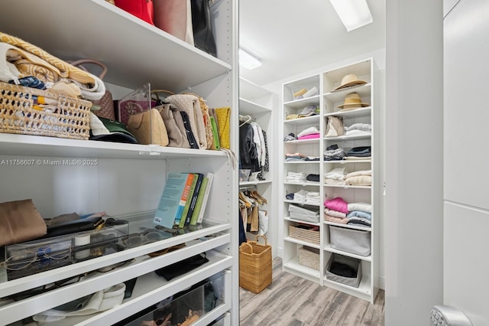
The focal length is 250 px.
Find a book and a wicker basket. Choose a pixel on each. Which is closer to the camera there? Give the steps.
Book: at (170, 200), depth ≈ 115.2 cm
Wicker basket: at (255, 265), depth ≈ 214.9 cm
Depths: 115.2 < 214.9
Closer to the camera: book
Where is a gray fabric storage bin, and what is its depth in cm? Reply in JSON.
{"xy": [350, 240], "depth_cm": 216.5}
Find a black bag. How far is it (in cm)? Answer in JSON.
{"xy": [182, 266], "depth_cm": 103.8}
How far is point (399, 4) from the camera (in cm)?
78.8
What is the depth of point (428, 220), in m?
0.742
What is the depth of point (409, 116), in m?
0.767
